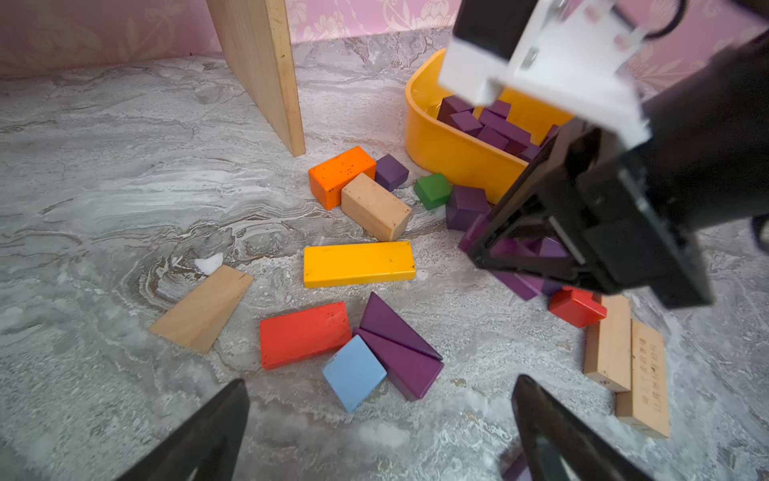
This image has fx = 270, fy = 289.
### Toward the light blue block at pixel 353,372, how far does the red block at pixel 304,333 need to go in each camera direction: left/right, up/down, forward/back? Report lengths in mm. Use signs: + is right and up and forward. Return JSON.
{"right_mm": 37, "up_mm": -15, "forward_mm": -22}

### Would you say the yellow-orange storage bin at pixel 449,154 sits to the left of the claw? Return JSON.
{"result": false}

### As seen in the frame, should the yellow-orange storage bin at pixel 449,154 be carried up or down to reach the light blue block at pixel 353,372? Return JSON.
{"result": "down"}

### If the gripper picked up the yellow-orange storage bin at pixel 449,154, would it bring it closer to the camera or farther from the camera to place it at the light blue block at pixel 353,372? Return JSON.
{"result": "closer"}

